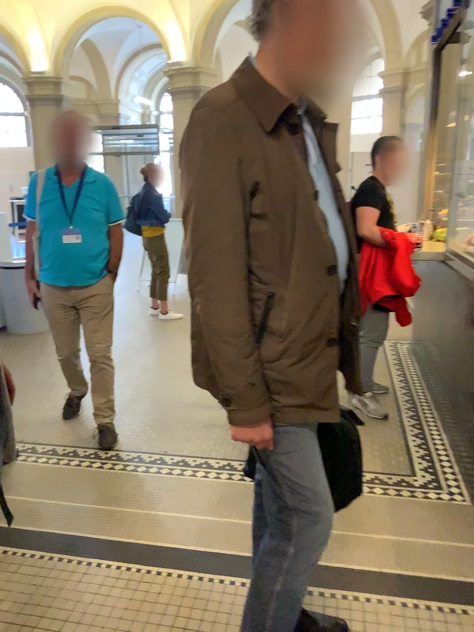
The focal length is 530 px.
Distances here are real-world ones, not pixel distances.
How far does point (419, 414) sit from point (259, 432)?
230 centimetres

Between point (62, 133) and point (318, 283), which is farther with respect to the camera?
point (62, 133)

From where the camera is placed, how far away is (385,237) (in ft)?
10.5

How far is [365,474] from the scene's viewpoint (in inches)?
103

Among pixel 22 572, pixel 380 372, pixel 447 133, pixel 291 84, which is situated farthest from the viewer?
pixel 380 372

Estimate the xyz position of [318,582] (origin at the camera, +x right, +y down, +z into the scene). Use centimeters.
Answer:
(29, 97, 191)

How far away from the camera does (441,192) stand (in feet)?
10.4

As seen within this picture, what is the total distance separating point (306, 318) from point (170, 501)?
5.08 ft

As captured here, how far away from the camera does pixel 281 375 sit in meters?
1.25

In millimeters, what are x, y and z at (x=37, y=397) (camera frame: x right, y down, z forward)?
(-1391, 577, 3643)

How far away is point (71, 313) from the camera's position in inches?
117

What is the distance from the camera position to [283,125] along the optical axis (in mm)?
1209

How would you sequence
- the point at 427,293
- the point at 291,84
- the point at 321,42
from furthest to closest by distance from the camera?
the point at 427,293 → the point at 291,84 → the point at 321,42

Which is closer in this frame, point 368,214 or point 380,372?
point 368,214

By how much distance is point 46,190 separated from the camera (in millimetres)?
2811

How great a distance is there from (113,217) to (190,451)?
135 centimetres

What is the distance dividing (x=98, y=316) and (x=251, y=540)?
167 cm

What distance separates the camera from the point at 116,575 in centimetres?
197

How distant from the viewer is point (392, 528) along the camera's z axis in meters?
2.20

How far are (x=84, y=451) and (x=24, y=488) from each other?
1.31 feet

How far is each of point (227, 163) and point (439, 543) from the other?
1.79 meters

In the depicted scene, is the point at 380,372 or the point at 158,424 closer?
the point at 158,424

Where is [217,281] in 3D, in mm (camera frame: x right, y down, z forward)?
(-45, -72, 1153)
